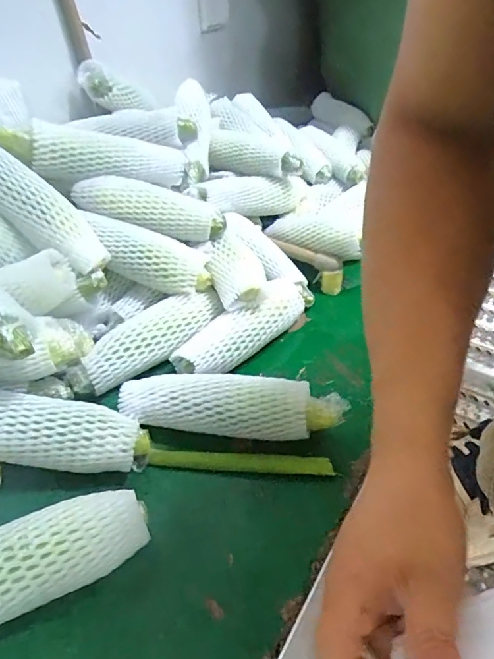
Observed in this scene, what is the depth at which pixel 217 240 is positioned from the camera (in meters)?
0.63

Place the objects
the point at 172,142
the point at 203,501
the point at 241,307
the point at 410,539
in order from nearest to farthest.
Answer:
the point at 410,539 < the point at 203,501 < the point at 241,307 < the point at 172,142

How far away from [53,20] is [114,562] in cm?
80.5

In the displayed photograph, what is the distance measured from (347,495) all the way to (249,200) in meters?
0.50

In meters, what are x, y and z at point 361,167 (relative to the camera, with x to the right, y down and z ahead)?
(0.233, -0.327, 0.916)

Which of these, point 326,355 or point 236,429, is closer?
point 236,429

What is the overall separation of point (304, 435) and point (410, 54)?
1.153 feet

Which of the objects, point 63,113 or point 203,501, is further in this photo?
point 63,113

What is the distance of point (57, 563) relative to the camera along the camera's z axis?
35.7 centimetres

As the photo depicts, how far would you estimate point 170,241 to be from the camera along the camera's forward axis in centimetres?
61.7

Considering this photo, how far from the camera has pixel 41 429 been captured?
439 millimetres

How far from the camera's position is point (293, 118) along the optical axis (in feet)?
4.69

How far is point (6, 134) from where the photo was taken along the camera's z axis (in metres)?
0.59

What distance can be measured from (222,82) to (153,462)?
1130 mm

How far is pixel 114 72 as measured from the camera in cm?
100.1

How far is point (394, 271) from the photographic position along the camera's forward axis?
299 mm

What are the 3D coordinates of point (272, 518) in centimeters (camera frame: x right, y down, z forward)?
(2.5, 19.0, 45.4)

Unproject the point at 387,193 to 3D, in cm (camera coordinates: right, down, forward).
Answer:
(9.8, -9.4, 31.4)

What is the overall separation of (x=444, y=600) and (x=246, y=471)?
0.928 feet

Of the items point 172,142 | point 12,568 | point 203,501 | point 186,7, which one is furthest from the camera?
point 186,7

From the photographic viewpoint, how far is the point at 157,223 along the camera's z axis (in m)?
0.62

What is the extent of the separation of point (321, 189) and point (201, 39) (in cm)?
50.0

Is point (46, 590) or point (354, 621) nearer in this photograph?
point (354, 621)
